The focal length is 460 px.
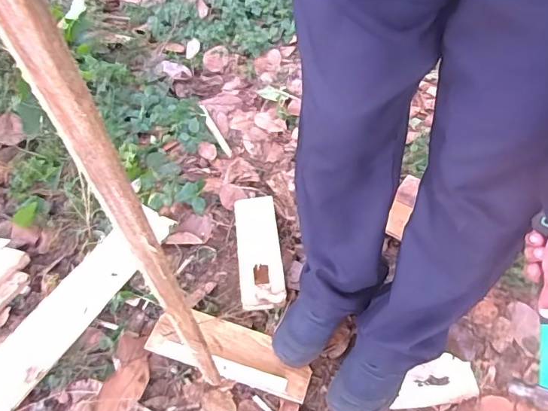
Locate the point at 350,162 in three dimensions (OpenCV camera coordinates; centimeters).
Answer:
(10.3, -5.8, 62.0)

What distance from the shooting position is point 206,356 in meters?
0.635

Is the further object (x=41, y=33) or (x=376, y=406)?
(x=376, y=406)

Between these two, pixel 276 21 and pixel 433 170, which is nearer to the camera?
pixel 433 170

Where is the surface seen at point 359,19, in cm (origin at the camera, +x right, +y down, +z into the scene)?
(9.1, -19.5, 49.0)

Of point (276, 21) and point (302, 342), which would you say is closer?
point (302, 342)

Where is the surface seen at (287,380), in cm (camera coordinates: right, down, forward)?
(2.7, 32.5, 85.6)

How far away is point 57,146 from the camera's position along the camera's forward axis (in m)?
1.270

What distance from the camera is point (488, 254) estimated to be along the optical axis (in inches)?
22.88

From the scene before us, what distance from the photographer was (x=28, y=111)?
1340 mm

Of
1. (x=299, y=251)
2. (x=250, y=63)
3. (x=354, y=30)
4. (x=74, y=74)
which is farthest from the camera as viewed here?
(x=250, y=63)

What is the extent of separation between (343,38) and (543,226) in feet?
0.969

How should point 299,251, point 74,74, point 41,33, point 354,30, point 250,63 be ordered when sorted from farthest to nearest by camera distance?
1. point 250,63
2. point 299,251
3. point 354,30
4. point 74,74
5. point 41,33

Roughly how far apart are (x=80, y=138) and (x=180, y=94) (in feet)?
4.168

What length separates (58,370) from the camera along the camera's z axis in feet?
2.865

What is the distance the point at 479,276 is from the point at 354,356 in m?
0.304

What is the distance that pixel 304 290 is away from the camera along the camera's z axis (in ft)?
2.989

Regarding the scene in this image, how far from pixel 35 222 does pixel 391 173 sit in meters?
0.848

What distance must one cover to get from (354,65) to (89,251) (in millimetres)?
774

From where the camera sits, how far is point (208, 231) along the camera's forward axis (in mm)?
1115

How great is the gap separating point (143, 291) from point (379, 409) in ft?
1.733

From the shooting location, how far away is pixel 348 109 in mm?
548

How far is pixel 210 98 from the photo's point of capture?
147.4 cm
